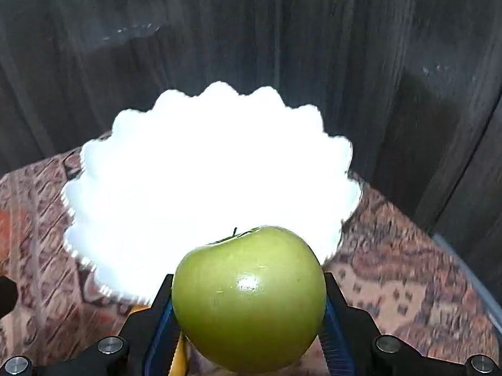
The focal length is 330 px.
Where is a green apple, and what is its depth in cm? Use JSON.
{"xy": [250, 293], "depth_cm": 8.3}
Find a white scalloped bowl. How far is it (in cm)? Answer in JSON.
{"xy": [188, 171], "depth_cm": 38.6}
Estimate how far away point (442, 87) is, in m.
0.283
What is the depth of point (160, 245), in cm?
32.1
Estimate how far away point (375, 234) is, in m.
0.318
